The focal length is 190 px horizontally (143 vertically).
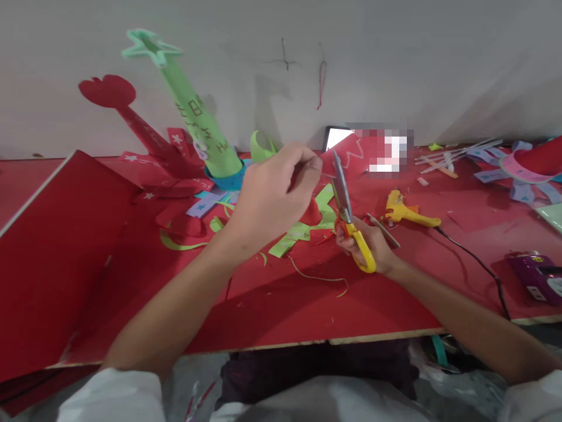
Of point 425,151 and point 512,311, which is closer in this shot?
point 512,311

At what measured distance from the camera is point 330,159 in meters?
0.19

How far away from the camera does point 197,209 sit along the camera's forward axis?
44.5cm

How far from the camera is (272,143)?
0.51 m

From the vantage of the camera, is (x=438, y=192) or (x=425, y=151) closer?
(x=438, y=192)

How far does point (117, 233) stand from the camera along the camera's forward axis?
1.437ft

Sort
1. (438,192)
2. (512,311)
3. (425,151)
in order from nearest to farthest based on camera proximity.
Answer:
(512,311) → (438,192) → (425,151)

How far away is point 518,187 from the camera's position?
0.37m

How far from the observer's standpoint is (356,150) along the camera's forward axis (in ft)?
0.59

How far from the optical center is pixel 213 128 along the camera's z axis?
0.33 metres

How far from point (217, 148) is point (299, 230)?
24.9 centimetres

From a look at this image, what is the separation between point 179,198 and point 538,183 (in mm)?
865

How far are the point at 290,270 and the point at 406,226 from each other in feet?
0.88

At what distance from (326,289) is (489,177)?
520 mm

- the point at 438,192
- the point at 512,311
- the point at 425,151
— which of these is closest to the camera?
the point at 512,311

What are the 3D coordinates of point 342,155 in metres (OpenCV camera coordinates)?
(0.063, -0.075, 0.183)

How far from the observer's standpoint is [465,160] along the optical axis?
456 mm

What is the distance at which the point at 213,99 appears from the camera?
415 millimetres

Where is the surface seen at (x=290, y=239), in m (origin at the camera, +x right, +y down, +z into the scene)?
(0.021, 0.076, 0.371)

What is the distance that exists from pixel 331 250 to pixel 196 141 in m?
0.35

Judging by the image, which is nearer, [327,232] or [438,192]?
[327,232]

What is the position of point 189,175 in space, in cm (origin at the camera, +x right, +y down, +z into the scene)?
(-22.1, -11.5, 50.1)

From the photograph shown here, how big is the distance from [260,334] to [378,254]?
0.793ft
